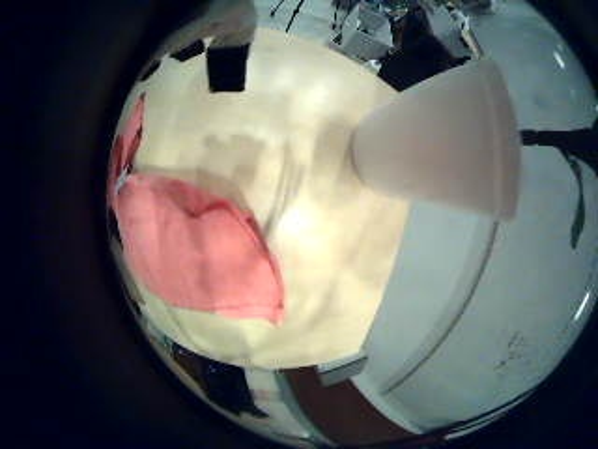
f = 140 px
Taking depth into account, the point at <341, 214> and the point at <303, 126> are 14.8 cm apart.
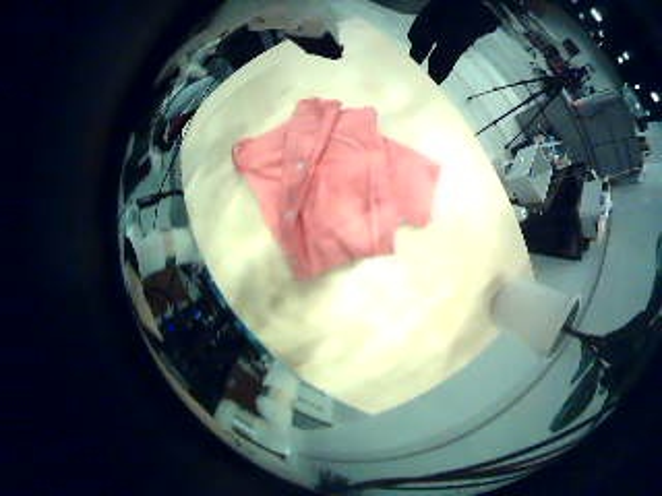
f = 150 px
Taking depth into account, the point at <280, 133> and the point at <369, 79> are 24.8 cm apart.
